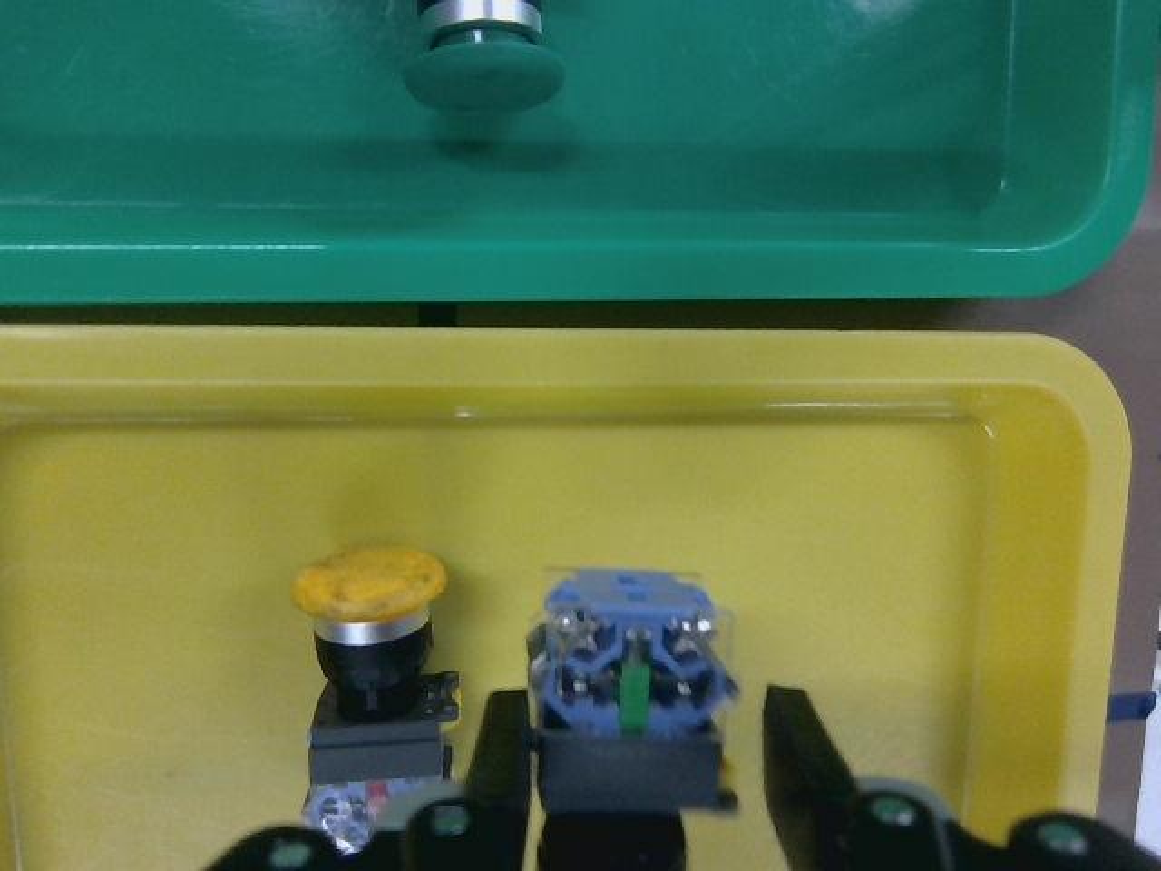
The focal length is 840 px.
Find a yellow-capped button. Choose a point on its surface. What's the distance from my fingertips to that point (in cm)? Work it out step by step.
Where the fingertips would meet: at (648, 745), depth ≈ 16.0 cm
Yellow-capped button: at (369, 585), depth ≈ 20.5 cm
Ahead = object depth - fingertip depth = 20.5 - 16.0 = 4.5 cm
Right of the fingertips ≈ -6.5 cm
Down from the fingertips ≈ -2.2 cm
Total distance = √(ahead² + right² + down²) = √(4.5² + (-6.5)² + (-2.2)²) = 8.2 cm
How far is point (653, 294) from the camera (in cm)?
20.6
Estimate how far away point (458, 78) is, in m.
0.20
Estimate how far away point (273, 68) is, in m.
0.21
